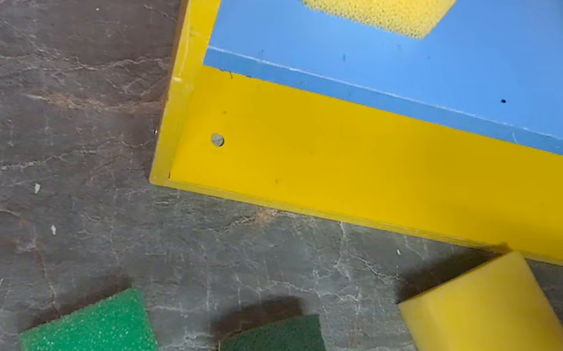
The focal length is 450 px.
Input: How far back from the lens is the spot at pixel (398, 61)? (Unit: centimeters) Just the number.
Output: 22.8
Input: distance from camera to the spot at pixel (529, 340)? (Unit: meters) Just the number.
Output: 0.333
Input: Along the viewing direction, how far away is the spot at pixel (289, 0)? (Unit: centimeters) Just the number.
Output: 22.1
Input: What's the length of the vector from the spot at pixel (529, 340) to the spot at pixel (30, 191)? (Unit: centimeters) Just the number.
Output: 34.8
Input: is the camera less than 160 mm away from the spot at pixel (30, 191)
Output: No.
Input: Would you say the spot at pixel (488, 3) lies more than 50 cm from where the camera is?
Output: No.
